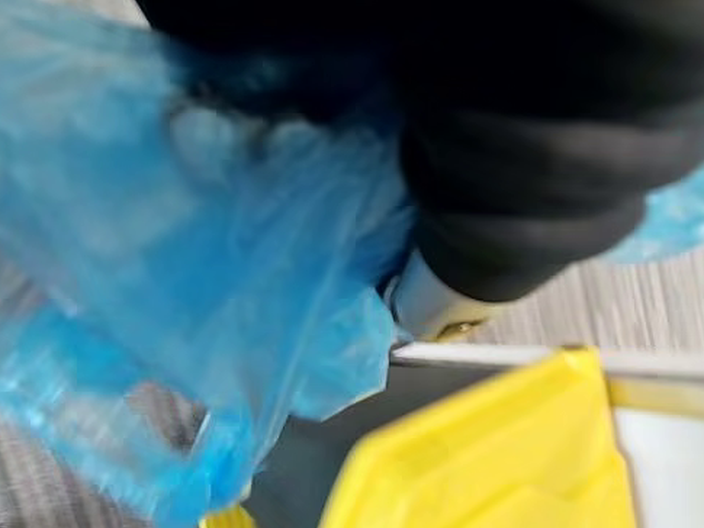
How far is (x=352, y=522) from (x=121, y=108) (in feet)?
0.749

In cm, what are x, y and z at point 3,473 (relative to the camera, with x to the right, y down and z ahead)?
(-39.5, 23.9, 50.7)

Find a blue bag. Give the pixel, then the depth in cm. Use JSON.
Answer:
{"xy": [111, 261], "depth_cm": 8.7}

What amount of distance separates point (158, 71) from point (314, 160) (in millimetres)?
30

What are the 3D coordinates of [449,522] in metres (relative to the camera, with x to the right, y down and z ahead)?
(0.058, 0.153, 0.251)

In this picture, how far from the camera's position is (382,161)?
0.082 metres

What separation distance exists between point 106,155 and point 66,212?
0.043 ft

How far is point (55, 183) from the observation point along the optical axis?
82 mm

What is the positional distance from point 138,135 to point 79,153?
0.011 meters

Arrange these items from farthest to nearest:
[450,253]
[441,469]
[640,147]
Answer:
[441,469]
[450,253]
[640,147]

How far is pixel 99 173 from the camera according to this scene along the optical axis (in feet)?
0.272

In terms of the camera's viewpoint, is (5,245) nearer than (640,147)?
No

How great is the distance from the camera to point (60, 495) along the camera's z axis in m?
0.533

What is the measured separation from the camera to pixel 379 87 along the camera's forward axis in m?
0.075

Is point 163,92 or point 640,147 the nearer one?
point 640,147

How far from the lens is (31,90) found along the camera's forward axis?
0.250ft

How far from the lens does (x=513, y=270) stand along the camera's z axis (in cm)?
6.6

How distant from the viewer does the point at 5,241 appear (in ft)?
0.282
